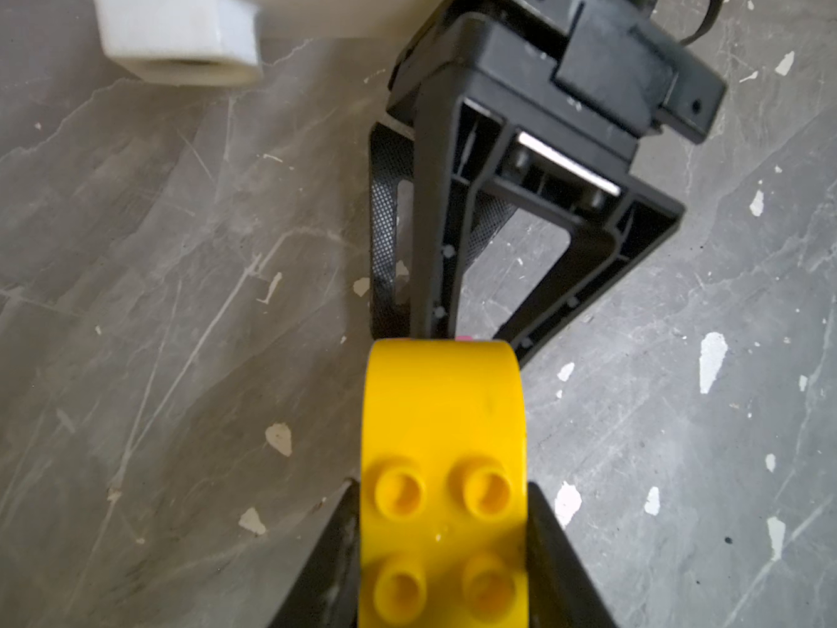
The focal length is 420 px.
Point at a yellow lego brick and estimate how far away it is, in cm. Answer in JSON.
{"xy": [444, 601], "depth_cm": 7.4}
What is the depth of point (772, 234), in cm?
20.4
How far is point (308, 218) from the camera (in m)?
0.188
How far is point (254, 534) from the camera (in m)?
0.163
